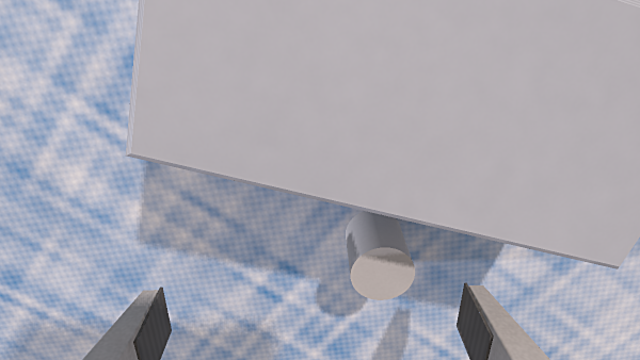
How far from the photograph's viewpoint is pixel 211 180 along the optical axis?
0.358 ft

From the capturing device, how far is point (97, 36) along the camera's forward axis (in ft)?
0.309

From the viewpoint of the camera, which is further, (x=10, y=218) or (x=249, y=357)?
(x=249, y=357)

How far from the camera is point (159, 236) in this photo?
0.381 feet

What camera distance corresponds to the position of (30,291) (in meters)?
0.123

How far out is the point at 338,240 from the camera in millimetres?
117

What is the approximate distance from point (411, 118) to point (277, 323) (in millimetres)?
87

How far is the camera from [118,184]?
0.109 meters

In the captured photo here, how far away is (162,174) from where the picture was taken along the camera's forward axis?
108 mm

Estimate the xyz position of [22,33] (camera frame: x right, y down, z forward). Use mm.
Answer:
(-66, -33, 94)

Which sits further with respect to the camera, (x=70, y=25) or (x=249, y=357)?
(x=249, y=357)

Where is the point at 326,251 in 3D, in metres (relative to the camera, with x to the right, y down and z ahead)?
(0.002, 0.020, 0.119)

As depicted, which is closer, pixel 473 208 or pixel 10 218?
pixel 473 208

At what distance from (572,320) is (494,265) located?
3.5 cm

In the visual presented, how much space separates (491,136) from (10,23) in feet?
0.338

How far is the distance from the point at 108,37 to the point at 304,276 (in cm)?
7.9

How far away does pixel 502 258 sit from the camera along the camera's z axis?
0.120m
